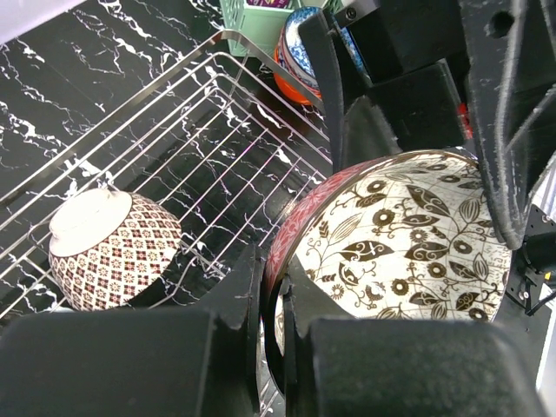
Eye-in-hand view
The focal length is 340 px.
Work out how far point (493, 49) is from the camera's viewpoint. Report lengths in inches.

4.9 in.

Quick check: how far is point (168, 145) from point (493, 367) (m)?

Best guess: 0.449 m.

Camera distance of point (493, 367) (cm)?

Looks like 3.1 cm.

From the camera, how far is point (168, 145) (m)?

It's about 0.437 m away.

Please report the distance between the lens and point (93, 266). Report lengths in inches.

About 10.0 in from the camera.

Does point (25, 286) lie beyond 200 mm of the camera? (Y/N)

Y

